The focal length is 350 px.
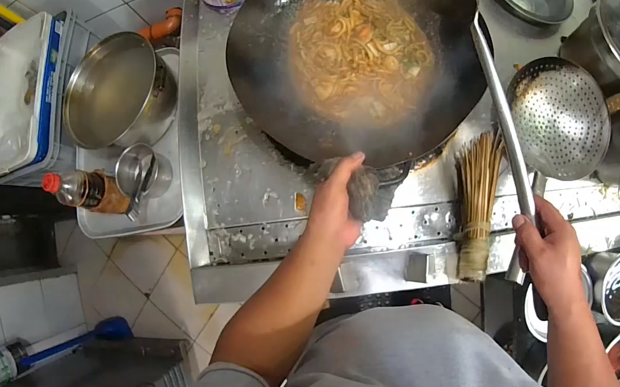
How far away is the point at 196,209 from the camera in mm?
707

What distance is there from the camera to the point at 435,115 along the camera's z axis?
1.643ft

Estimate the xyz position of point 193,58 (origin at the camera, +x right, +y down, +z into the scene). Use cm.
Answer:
(-27.5, -31.5, 74.2)

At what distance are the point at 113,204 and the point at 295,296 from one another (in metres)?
0.512

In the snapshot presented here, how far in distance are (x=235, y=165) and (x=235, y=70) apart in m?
0.225

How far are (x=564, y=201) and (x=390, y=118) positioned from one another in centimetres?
44.3

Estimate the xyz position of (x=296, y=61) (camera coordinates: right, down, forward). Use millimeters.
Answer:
(-28, -245, 616)

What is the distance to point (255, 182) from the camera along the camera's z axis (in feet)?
2.335

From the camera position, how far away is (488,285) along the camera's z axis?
2.961 feet

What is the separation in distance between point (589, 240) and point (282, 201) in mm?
677

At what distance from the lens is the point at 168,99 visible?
2.373 ft

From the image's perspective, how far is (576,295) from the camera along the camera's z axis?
0.295 meters

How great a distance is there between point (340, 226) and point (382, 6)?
44.8cm

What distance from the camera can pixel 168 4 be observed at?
126.5 centimetres

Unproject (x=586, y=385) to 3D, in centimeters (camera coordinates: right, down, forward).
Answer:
(30.8, 21.4, 25.5)

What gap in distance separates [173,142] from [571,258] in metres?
0.799

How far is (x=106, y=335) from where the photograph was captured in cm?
138.9

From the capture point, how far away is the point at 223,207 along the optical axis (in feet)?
2.356
